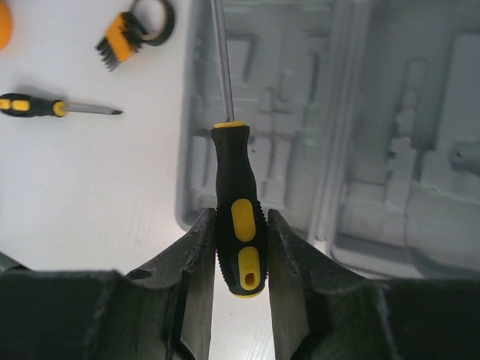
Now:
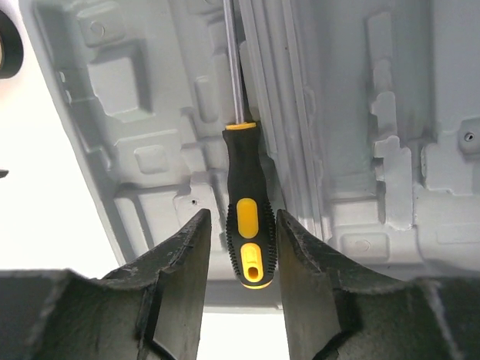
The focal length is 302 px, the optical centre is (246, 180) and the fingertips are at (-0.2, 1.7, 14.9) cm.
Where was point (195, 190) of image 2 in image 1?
[259, 143]
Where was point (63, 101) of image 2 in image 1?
[192, 58]
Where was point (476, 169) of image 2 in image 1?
[458, 177]
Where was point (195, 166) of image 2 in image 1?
[262, 128]
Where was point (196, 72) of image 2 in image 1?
[287, 66]
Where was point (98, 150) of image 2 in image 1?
[197, 99]
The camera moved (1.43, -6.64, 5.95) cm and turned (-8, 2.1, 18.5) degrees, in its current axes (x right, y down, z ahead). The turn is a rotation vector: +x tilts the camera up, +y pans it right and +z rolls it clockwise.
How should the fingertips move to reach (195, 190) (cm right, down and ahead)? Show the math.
Same point in image 1: (259, 143)
Lens distortion: small
With the camera's turn undone = (259, 143) rotated by (8, -2.1, -18.5) degrees = (229, 99)
Parallax in y = 99 - 190 = -91 px
Pixels from centre = 99 - 180 = -81 px
Depth = (focal length · move down - pixels from centre · move ahead) / parallax = (302 · (-6.64) - (-81) · 5.95) / (-91) = (-2005.28 - (-481.95)) / (-91) = -1523.33 / (-91) = 16.7 cm
Right of the camera = (x - centre x) · depth / focal length = (195 - 246) · 16.7 / 302 = -2.8 cm
Down from the camera = (y - centre y) · depth / focal length = (190 - 180) · 16.7 / 302 = 0.6 cm
From the fingertips = (right, down, depth) - fingertips = (-2.8, 0.6, 16.7) - (-0.2, 1.7, 14.9) = (-2.6, -1.1, 1.8) cm
If I closed now, would that point be between the fingertips? no
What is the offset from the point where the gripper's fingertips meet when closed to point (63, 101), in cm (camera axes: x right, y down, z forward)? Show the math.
Same point in image 1: (192, 58)
Lens distortion: small
With the camera's turn undone = (192, 58) rotated by (8, -2.1, -18.5) degrees = (131, 33)
Parallax in x = 131 - 63 = 68 px
Pixels from centre = 131 - 246 = -115 px
Depth = (focal length · move right - pixels from centre · move ahead) / parallax = (302 · 1.43 - (-115) · 5.95) / 68 = (431.86 - (-684.25)) / 68 = 1116.11 / 68 = 16.4 cm
Right of the camera = (x - centre x) · depth / focal length = (63 - 246) · 16.4 / 302 = -9.9 cm
Down from the camera = (y - centre y) · depth / focal length = (101 - 180) · 16.4 / 302 = -4.3 cm
From the fingertips = (right, down, depth) - fingertips = (-9.9, -4.3, 16.4) - (-0.2, 1.7, 14.9) = (-9.7, -6.0, 1.5) cm
If I closed now, would that point be between the fingertips? no
